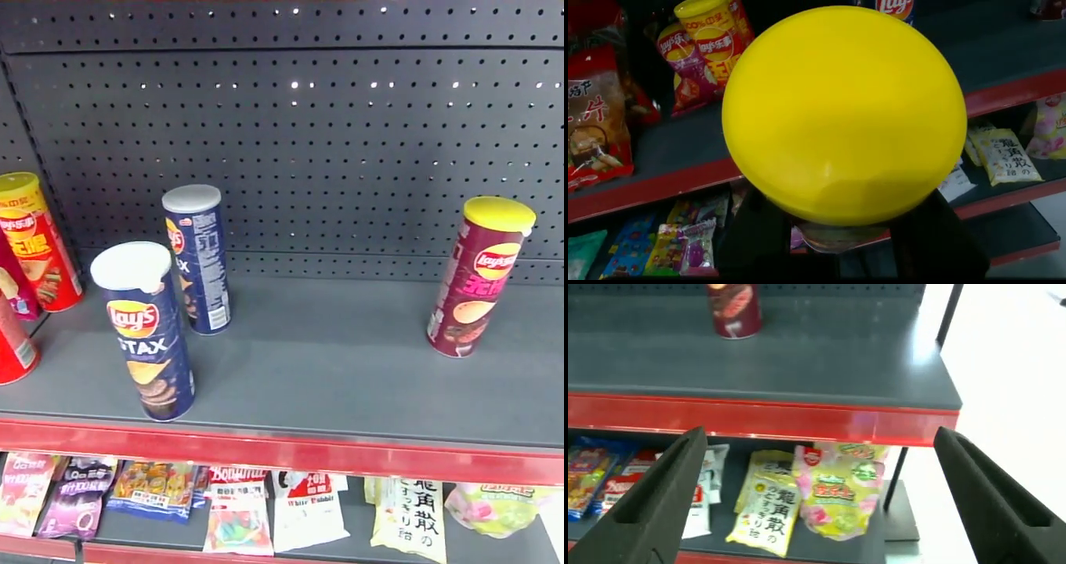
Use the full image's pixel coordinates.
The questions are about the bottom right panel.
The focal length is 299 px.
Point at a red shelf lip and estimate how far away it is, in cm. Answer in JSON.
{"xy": [778, 411], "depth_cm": 31.4}
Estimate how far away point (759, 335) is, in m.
0.420
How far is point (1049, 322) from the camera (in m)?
2.203
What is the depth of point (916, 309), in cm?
48.1
